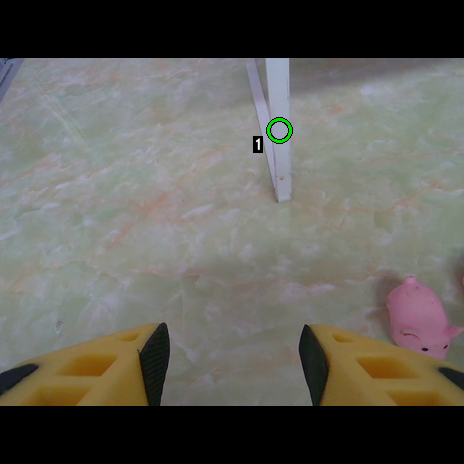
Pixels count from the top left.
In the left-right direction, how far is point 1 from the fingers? right 1.0 inches
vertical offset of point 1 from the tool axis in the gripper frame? up 1.6 inches
